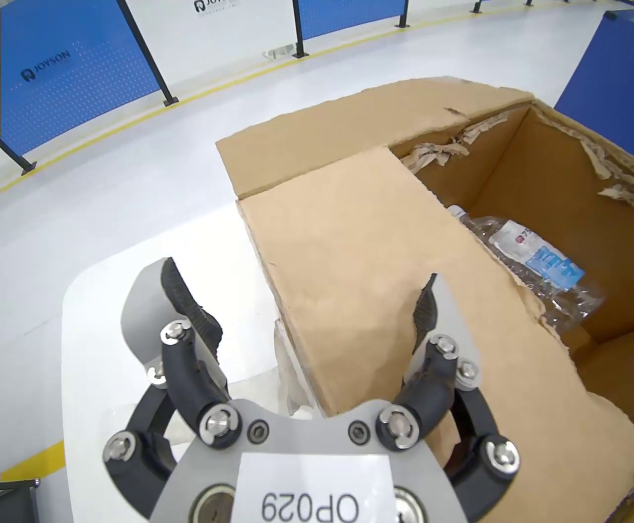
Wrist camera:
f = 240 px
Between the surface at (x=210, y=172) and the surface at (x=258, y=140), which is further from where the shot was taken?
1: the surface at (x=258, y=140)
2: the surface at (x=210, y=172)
2
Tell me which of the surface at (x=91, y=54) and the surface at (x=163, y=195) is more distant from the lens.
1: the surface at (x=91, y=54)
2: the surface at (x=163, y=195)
1
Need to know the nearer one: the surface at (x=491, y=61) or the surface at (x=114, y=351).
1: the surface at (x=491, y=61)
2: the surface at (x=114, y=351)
2
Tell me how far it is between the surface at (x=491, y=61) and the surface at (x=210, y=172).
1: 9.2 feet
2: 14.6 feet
1
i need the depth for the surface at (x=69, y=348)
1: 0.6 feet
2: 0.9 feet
2
